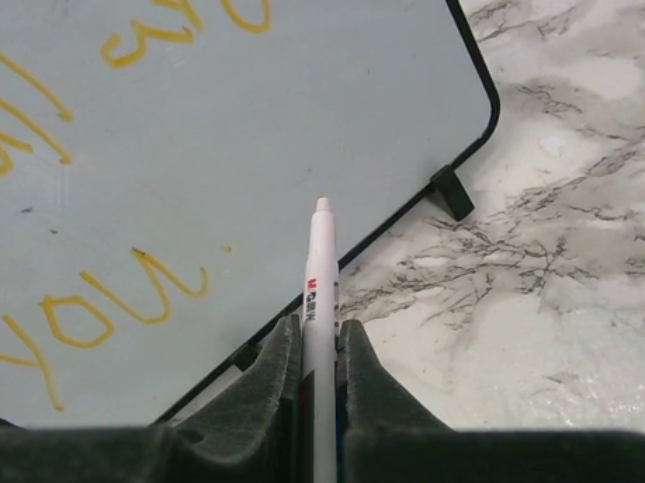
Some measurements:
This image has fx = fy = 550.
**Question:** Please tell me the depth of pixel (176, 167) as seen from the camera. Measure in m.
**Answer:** 0.243 m

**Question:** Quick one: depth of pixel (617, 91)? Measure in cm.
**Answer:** 31.4 cm

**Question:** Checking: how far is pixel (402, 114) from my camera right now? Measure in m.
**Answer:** 0.276 m

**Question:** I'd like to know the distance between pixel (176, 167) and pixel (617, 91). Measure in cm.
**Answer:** 25.1 cm

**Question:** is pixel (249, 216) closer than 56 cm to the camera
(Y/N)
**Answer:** Y

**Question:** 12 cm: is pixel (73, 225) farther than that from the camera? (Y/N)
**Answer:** Y

